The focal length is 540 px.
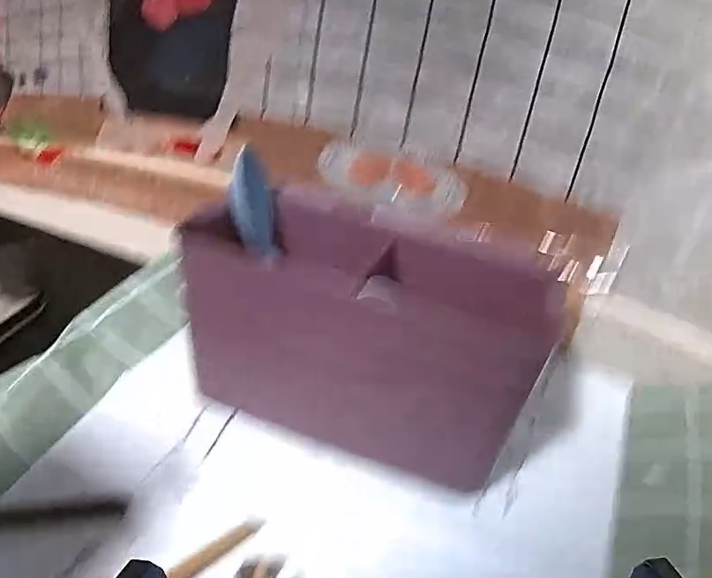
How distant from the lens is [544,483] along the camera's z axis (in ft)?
0.91

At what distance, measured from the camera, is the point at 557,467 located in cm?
29.0

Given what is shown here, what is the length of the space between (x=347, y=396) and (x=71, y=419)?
16.4 centimetres

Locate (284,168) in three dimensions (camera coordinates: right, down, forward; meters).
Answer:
(-0.059, -0.101, 0.438)

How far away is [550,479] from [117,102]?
504 mm

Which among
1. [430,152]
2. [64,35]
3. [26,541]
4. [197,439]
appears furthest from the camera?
[64,35]

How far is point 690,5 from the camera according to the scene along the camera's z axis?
0.838ft

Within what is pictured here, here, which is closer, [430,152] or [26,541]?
[26,541]

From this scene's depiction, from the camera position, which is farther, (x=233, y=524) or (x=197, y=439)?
(x=197, y=439)

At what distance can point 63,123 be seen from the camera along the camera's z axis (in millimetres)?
533

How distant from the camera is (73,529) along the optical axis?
0.22 metres

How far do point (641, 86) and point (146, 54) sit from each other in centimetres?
40.7

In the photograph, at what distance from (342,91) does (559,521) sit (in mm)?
324

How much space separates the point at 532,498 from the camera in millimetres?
269

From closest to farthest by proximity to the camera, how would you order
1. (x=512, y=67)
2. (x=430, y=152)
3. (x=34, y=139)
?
(x=512, y=67)
(x=430, y=152)
(x=34, y=139)

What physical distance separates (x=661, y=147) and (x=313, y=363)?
0.25 metres

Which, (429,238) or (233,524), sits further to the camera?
(429,238)

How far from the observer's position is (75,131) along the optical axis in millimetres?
531

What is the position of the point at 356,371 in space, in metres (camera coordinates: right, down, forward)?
(0.000, 0.038, 0.249)

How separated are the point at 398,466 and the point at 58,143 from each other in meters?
0.54

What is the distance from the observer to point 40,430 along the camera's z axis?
264 mm

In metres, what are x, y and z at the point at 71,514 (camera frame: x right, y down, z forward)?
(-0.146, 0.104, 0.228)

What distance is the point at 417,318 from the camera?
22.4cm
